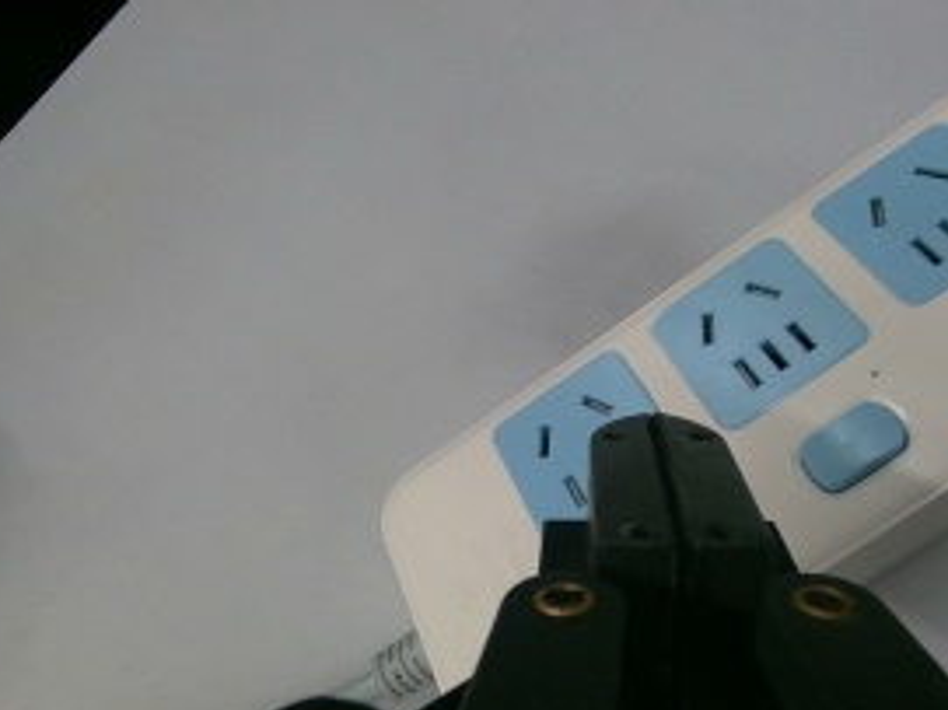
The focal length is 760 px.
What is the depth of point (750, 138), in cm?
21.1
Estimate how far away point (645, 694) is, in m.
0.079
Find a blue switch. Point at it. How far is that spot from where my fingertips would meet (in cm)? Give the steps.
Where the fingertips would meet: at (632, 477), depth ≈ 11.2 cm
Blue switch: at (855, 442), depth ≈ 13.5 cm
Ahead = object depth - fingertip depth = 13.5 - 11.2 = 2.3 cm
Right of the fingertips ≈ 4.1 cm
Down from the fingertips ≈ -0.5 cm
Total distance = √(ahead² + right² + down²) = √(2.3² + 4.1² + (-0.5)²) = 4.7 cm
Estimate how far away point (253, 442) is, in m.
0.242
